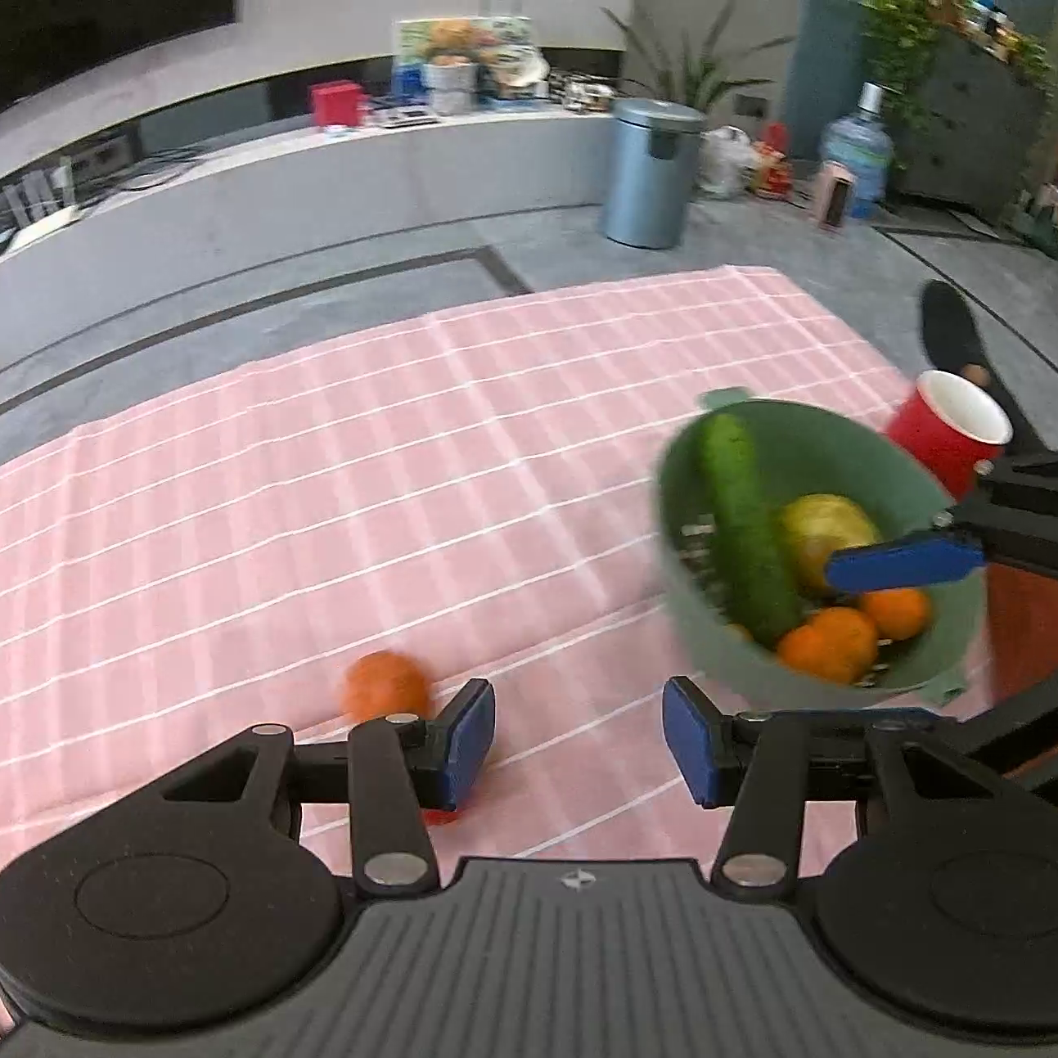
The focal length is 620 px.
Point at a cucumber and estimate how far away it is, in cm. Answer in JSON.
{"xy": [763, 600], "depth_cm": 31.4}
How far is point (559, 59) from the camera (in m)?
1.47
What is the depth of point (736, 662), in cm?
26.9
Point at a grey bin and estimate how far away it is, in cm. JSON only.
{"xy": [658, 138], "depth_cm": 126.6}
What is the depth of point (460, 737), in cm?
11.1
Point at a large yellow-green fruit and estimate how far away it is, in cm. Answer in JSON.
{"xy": [821, 526], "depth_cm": 33.2}
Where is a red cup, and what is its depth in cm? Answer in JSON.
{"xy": [949, 422], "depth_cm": 35.9}
